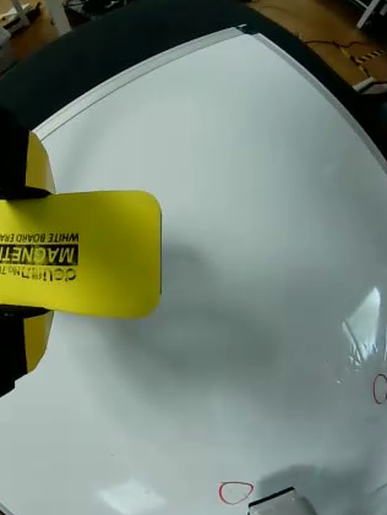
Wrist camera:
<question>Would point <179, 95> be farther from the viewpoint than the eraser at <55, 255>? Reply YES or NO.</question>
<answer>YES</answer>
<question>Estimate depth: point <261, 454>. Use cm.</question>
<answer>Point <261, 454> has a depth from the camera of 16.3 cm.</answer>
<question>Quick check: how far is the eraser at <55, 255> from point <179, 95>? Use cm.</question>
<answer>A straight line from the eraser at <55, 255> to point <179, 95> would be 17.4 cm long.</answer>
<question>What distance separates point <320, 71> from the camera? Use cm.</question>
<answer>Seen from the camera, point <320, 71> lies at a depth of 21.2 cm.</answer>
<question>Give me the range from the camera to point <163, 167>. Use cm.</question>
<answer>Looking through the camera, point <163, 167> is about 17.8 cm away.</answer>
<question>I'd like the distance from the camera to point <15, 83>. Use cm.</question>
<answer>The photo places point <15, 83> at a depth of 17.7 cm.</answer>
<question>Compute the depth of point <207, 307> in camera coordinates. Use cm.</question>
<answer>Point <207, 307> is at a depth of 17.1 cm.</answer>
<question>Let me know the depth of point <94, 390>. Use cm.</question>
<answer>Point <94, 390> lies at roughly 15.7 cm from the camera.</answer>
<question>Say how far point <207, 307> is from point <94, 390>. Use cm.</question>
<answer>Measured in 3D, the distance from point <207, 307> to point <94, 390> is 10.1 cm.</answer>
